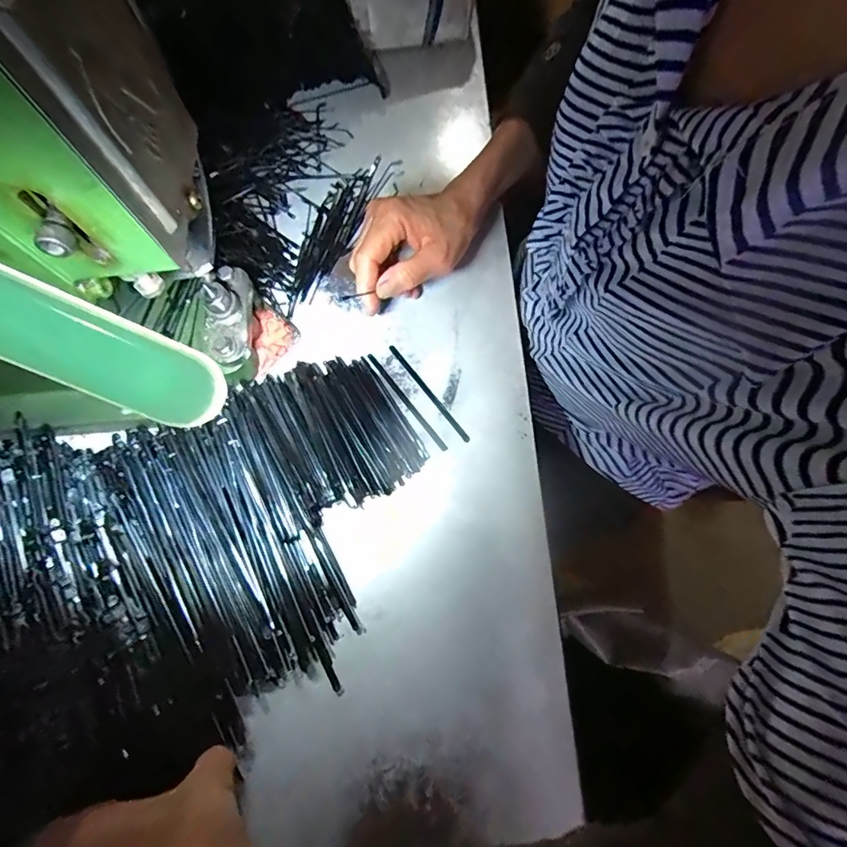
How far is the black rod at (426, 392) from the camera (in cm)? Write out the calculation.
Edges: (390, 345), (469, 441)
Actual size ≈ 9.9 cm
Size in the image = sqrt((469 - 390)^2 + (441 - 345)^2) = 124 px
Focal length ≈ 460 px
Distance = focal length * actual size / size in the image = 460 * 9.9 / 124 = 36.7 cm
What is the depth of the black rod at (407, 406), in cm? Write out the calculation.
Edges: (368, 355), (446, 450)
Actual size ≈ 9.7 cm
Size in the image = sqrt((446 - 368)^2 + (450 - 355)^2) = 123 px
Distance = focal length * actual size / size in the image = 460 * 9.7 / 123 = 36.3 cm
